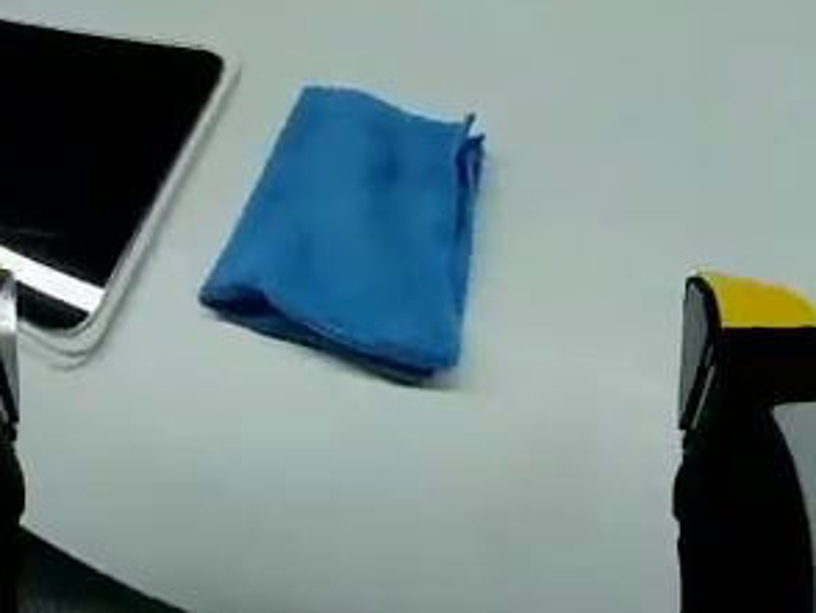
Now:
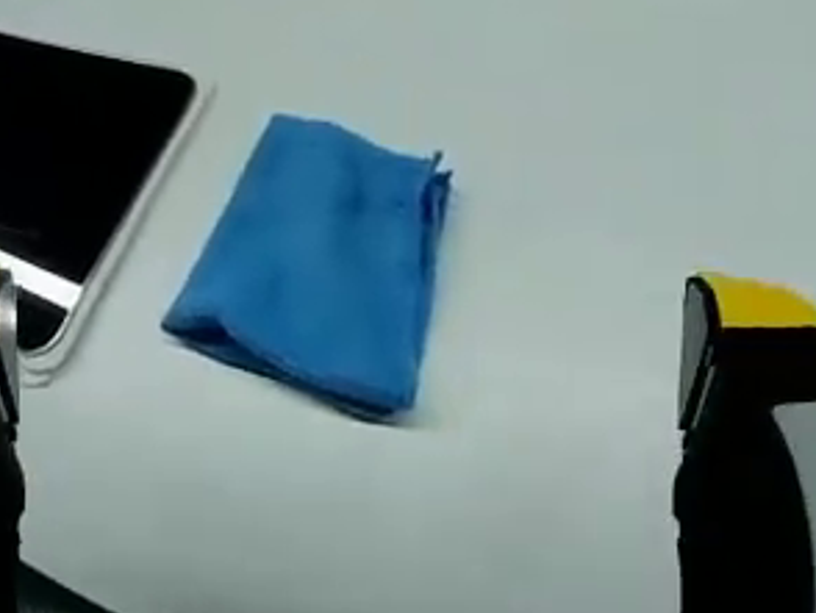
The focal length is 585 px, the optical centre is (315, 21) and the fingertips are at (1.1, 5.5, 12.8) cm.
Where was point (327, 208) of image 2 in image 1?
[361, 176]
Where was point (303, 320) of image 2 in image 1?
[343, 287]
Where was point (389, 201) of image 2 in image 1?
[424, 166]
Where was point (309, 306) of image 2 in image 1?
[348, 274]
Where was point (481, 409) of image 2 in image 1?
[520, 371]
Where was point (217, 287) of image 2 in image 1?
[255, 257]
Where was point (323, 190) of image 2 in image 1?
[355, 159]
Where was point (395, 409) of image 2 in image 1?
[437, 370]
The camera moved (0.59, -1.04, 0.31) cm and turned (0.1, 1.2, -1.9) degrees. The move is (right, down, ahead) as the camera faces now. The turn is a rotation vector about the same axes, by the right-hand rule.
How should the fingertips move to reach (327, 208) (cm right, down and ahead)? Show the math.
Match in image 1: (361, 176)
Lens distortion: too large to triangulate
Depth ≈ 19.9 cm
Right of the camera ≈ 0.4 cm
Down from the camera ≈ 6.6 cm
Offset = (right, down, depth) - fingertips = (0.4, 6.6, 19.9) - (1.1, 5.5, 12.8) = (-0.7, 1.1, 7.1) cm
Is that point where the fingertips would close? no
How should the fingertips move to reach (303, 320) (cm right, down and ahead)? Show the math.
Match in image 1: (343, 287)
Lens distortion: too large to triangulate
Depth ≈ 16.6 cm
Right of the camera ≈ -0.4 cm
Down from the camera ≈ 9.4 cm
Offset = (right, down, depth) - fingertips = (-0.4, 9.4, 16.6) - (1.1, 5.5, 12.8) = (-1.5, 3.9, 3.8) cm
Is that point where the fingertips would close? no
